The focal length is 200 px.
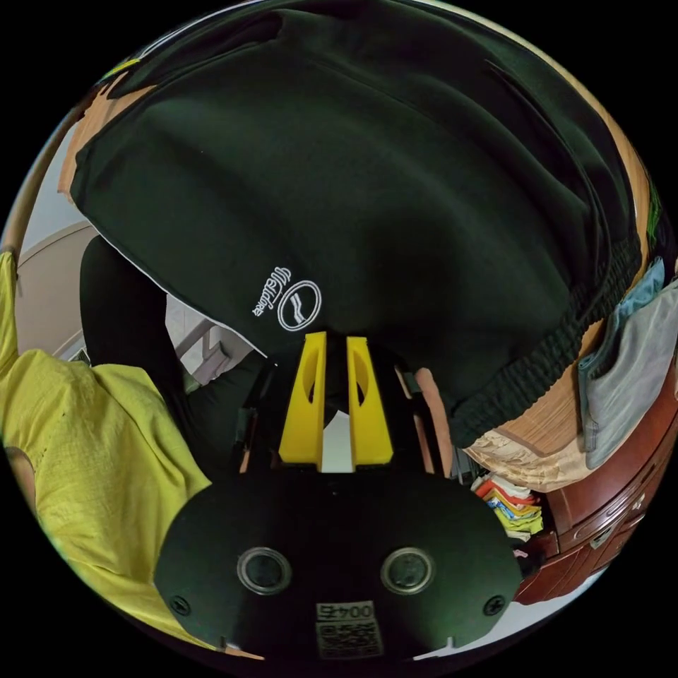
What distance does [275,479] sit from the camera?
47 millimetres

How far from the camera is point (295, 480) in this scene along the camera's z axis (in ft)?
0.153
